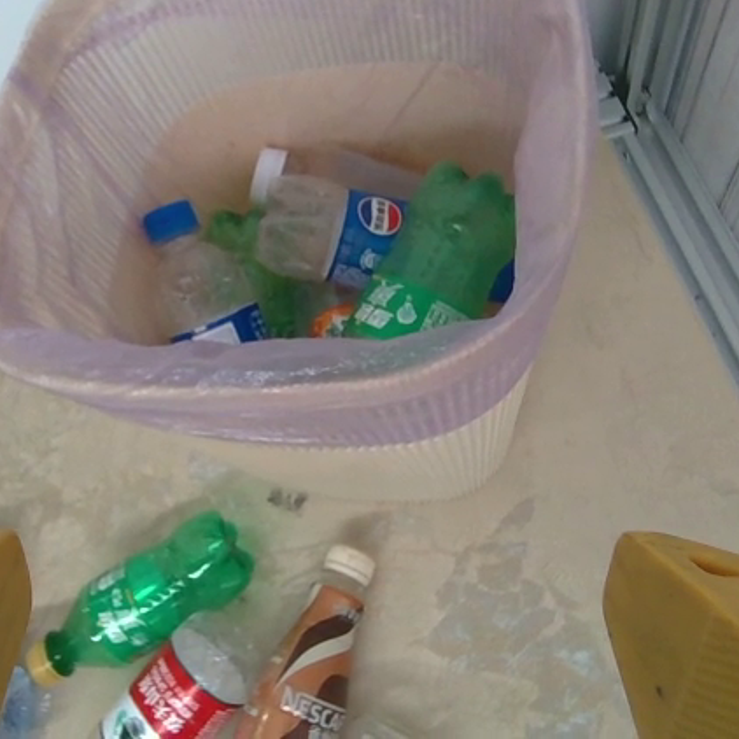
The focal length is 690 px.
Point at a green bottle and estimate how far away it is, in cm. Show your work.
Position in the image: (130, 608)
Edges: (29, 674), (237, 543)
Size in the image = sqrt((237 - 29)**2 + (674 - 543)**2) = 246 px
True size ~ 16.3 cm
Depth = focal length * true size / size in the image = 690 * 16.3 / 246 = 45.7 cm
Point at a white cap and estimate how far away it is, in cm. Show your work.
Position in the image: (347, 563)
Edges: (328, 552), (374, 574)
Size in the image = sqrt((374 - 328)**2 + (574 - 552)**2) = 51 px
True size ~ 3.3 cm
Depth = focal length * true size / size in the image = 690 * 3.3 / 51 = 44.6 cm
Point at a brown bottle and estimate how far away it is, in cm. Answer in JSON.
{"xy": [298, 703], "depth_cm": 39.6}
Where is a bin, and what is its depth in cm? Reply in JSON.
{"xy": [410, 34], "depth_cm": 37.4}
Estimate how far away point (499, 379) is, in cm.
24.5
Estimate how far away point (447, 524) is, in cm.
47.1
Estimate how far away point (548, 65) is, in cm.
27.3
